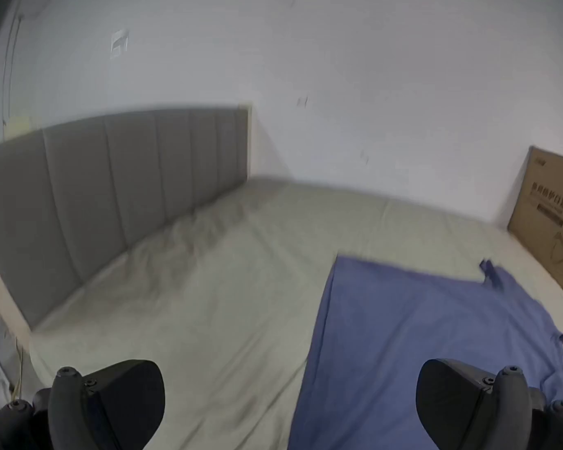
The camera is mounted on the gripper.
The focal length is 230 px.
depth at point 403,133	954mm
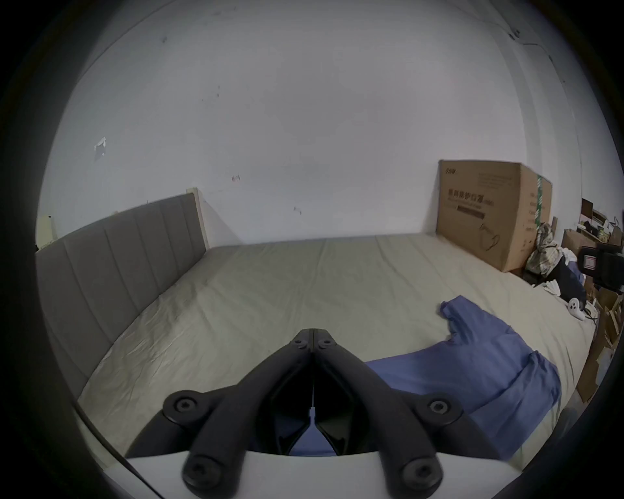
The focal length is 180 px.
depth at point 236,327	422mm
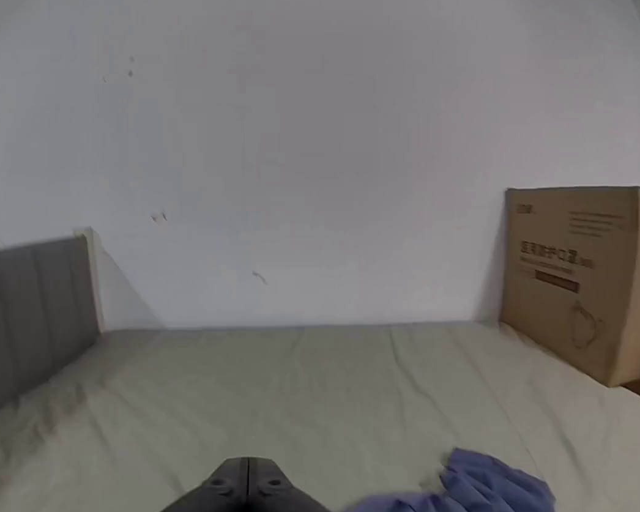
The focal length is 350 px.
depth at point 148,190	1060mm
